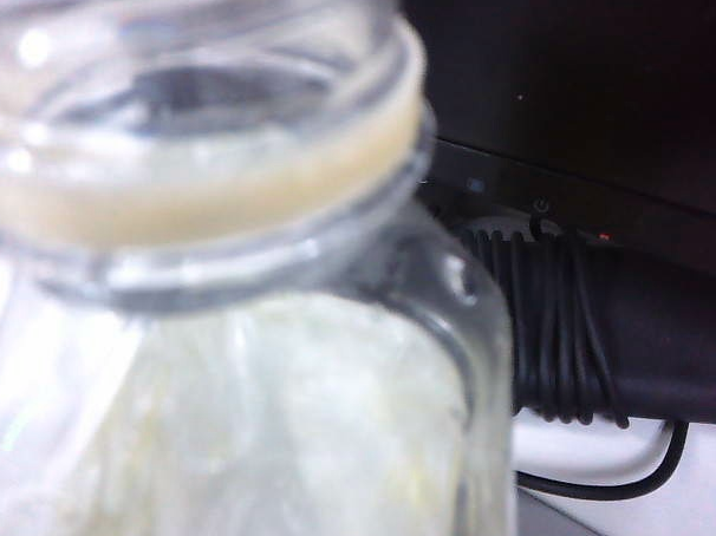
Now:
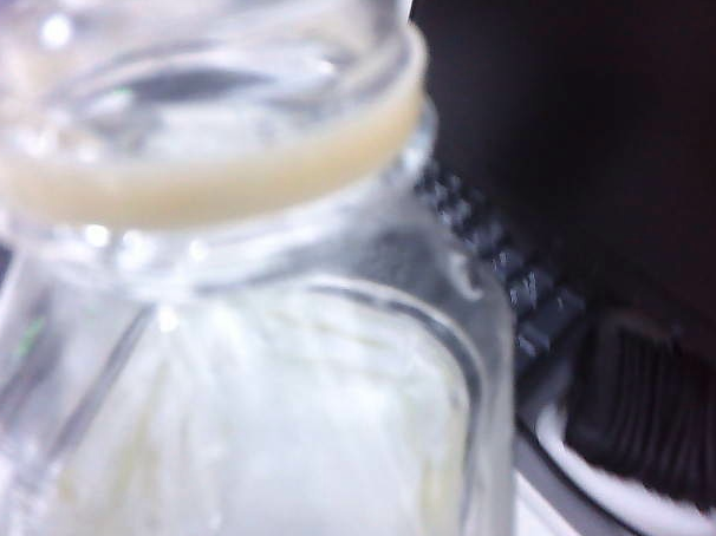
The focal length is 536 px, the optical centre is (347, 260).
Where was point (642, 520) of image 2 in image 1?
[550, 457]
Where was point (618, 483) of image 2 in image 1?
[511, 419]
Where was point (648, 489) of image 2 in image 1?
[547, 414]
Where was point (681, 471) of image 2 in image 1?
[573, 376]
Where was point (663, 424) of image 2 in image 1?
[534, 323]
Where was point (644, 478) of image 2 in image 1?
[534, 401]
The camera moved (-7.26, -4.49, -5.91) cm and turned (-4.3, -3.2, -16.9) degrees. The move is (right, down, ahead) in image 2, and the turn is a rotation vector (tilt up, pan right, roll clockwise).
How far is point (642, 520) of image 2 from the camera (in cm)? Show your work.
Same point in image 1: (550, 457)
Lens distortion: small
With the camera's turn undone = (550, 457) rotated by (4.3, 3.2, 16.9) degrees = (518, 470)
Parallax in x = 518 - 642 = -124 px
Pixels from centre = 518 - 347 = 171 px
Depth = (focal length · move right - pixels from centre · move ahead) / parallax = (536 · (-7.26) - 171 · (-5.91)) / (-124) = (-3891.36 - (-1010.61)) / (-124) = -2880.75 / (-124) = 23.2 cm
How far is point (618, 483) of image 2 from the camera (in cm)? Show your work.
Same point in image 1: (511, 419)
Lens distortion: small
With the camera's turn undone = (511, 419) rotated by (4.3, 3.2, 16.9) degrees = (492, 423)
Parallax in x = 492 - 618 = -126 px
Pixels from centre = 492 - 347 = 145 px
Depth = (focal length · move right - pixels from centre · move ahead) / parallax = (536 · (-7.26) - 145 · (-5.91)) / (-126) = (-3891.36 - (-856.95)) / (-126) = -3034.41 / (-126) = 24.1 cm
